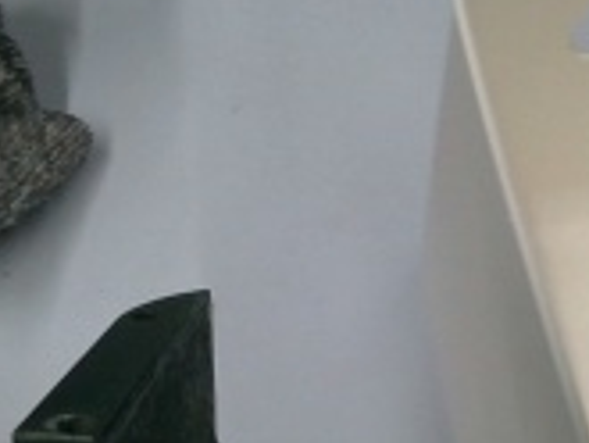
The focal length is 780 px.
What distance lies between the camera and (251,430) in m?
0.264

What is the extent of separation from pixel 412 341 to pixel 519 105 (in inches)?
3.59

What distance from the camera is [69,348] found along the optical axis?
0.283 m

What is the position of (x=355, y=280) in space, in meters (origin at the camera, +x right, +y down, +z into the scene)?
(0.023, 0.022, 0.290)

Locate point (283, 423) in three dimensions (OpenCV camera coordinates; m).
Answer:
(-0.003, 0.070, 0.265)

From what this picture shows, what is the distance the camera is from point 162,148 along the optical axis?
12.79 inches

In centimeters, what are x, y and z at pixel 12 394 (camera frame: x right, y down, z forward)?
(-9.7, 6.1, 27.6)

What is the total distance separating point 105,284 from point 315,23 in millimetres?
149

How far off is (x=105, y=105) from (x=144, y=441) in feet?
0.909

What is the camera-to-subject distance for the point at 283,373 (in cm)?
27.4

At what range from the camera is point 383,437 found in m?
0.259

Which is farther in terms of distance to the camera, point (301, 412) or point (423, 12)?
point (423, 12)

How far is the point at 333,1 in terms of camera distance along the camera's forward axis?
361 millimetres

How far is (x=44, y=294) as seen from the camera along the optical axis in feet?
0.966

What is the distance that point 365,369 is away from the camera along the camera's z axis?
0.272m

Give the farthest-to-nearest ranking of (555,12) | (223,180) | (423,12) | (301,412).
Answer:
(423,12) → (223,180) → (301,412) → (555,12)

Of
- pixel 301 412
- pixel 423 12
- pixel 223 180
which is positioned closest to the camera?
pixel 301 412

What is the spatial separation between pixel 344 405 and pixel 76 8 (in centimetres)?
21.9

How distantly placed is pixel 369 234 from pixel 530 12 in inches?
4.42

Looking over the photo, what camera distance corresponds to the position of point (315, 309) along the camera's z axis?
28.5 centimetres

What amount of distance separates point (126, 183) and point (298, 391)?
0.361 ft

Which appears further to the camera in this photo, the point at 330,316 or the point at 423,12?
the point at 423,12
